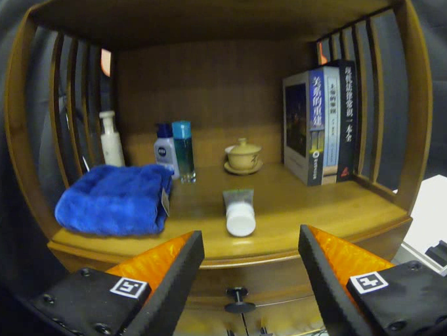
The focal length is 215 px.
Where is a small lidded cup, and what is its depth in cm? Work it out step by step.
Position in the image: (243, 154)
Edges: (225, 156), (261, 156)
Size in the image = 261 − 225 = 36 px
Physical size ≈ 8.0 cm
Depth = focal length × physical size / size in the image = 215 × 8.0 / 36 = 47.8 cm
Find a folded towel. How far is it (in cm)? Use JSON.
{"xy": [112, 200], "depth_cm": 24.4}
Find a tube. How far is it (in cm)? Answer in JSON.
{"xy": [240, 212], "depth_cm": 25.4}
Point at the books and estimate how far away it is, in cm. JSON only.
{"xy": [322, 125], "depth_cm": 37.2}
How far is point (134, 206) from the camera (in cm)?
23.7
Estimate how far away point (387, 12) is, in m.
0.23
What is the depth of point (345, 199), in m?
0.33
